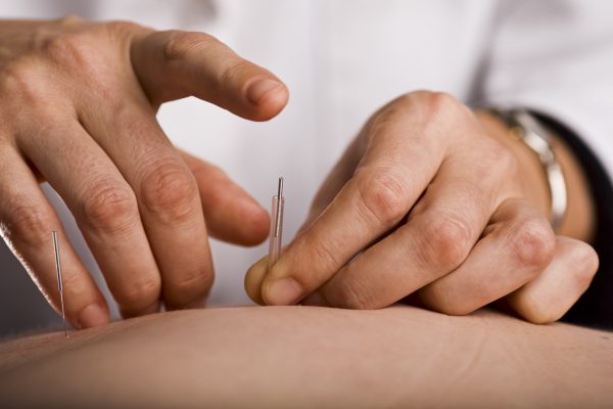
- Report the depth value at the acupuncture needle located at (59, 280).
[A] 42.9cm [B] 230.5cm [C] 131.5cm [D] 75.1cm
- A
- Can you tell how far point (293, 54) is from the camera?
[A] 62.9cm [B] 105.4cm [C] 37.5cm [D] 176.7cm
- A
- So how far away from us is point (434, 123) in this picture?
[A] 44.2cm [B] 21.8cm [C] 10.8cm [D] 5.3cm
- A
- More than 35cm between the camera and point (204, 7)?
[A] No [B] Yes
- B
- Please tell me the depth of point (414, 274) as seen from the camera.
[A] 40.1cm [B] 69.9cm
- A
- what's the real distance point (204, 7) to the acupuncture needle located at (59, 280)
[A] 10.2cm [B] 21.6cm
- B
